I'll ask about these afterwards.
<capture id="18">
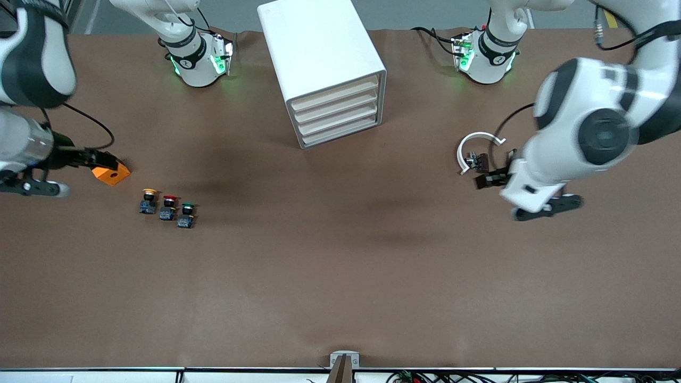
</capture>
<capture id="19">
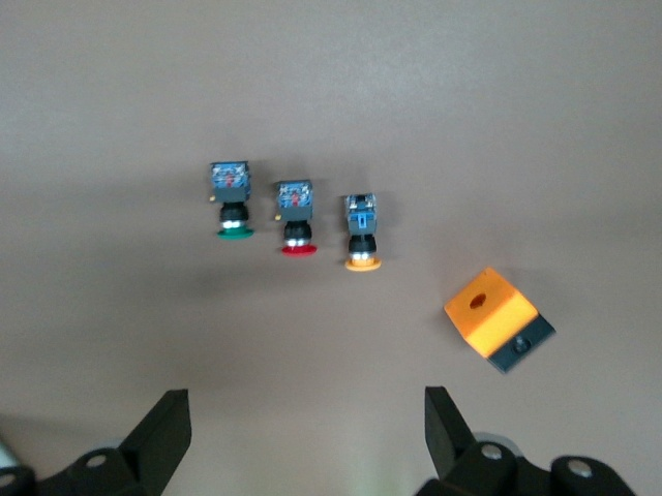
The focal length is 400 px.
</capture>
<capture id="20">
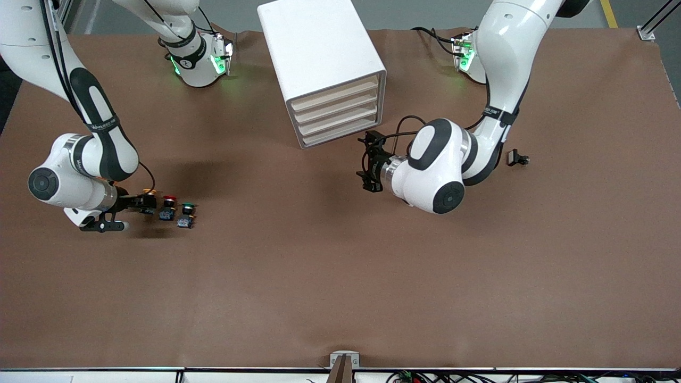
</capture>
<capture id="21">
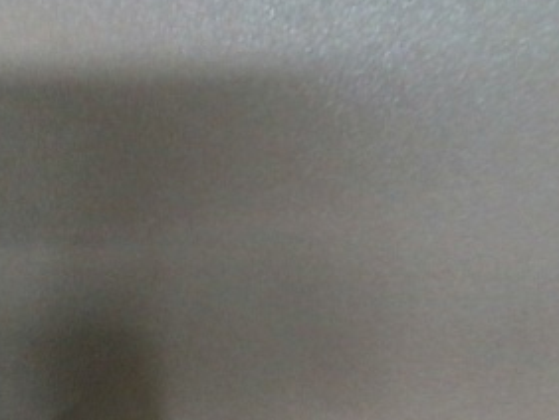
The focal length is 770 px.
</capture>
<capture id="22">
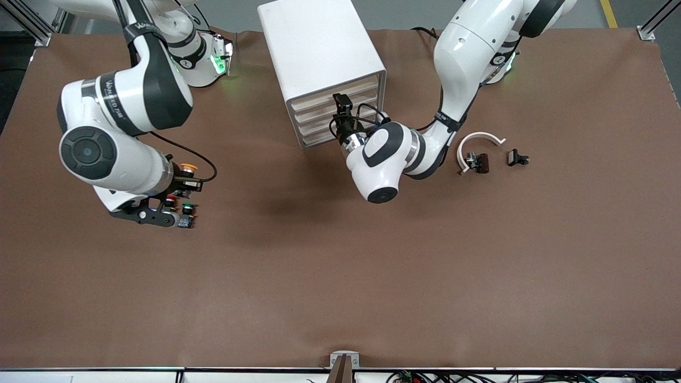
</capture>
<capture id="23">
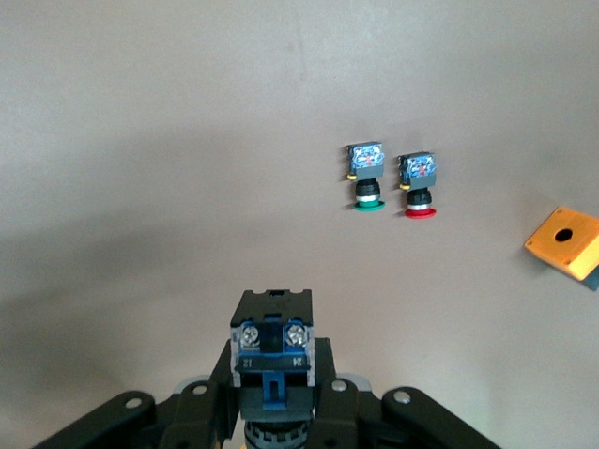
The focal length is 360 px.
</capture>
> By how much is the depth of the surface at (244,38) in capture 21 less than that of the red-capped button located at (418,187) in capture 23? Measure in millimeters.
287
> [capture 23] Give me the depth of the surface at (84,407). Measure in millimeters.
490
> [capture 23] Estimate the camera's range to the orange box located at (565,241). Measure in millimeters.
463
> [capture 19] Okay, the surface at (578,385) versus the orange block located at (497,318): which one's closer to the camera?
orange block located at (497,318)
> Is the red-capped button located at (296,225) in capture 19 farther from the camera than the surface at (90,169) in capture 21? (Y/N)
Y
